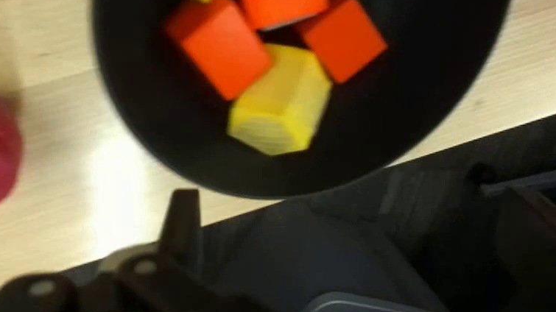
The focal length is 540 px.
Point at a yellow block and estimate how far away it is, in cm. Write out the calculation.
Position in the image: (278, 110)
Edge pixels: (258, 150), (308, 50)
Size in the image = √((308 − 258)² + (150 − 50)²) = 112 px
Real size ≈ 5.4 cm
Distance from the camera = focal length × real size / size in the image = 540 × 5.4 / 112 = 26.0 cm
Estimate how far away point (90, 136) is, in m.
0.291
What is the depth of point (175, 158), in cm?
23.5
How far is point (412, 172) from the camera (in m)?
1.633
